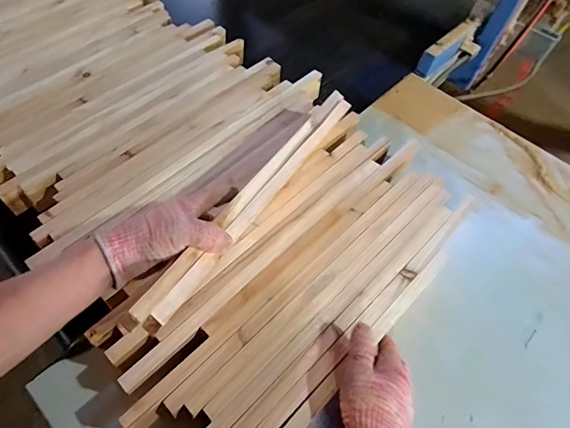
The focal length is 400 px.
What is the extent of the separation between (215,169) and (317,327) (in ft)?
0.982

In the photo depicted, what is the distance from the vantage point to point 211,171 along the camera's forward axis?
2.132 feet

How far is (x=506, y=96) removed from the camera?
1.954m

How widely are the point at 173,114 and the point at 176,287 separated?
0.400m

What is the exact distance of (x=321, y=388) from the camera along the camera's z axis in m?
0.478

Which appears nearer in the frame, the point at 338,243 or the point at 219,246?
the point at 219,246

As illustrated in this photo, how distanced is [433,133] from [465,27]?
12.28 inches

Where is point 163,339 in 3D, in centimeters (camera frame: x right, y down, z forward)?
(-15.1, 15.5, 48.4)

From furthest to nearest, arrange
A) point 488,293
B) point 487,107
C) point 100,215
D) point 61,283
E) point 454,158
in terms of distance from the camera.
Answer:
point 487,107 > point 454,158 > point 488,293 > point 100,215 > point 61,283

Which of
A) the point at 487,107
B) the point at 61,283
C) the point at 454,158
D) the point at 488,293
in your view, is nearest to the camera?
the point at 61,283

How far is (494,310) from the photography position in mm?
629

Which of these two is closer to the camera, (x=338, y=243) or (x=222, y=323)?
(x=222, y=323)

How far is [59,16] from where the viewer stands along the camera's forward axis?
2.711 feet

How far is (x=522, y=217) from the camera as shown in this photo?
0.724 m

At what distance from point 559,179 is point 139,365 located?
77.7 cm

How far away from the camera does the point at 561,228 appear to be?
726 millimetres

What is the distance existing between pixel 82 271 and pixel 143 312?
7.8cm

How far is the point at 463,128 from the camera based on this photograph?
808mm

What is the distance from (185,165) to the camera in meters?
0.645

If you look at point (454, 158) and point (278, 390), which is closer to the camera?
point (278, 390)

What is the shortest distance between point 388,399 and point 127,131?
56.1cm

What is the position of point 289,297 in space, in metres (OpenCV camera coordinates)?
(0.005, 0.111, 0.536)

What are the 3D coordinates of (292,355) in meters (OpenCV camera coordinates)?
(0.008, 0.174, 0.494)
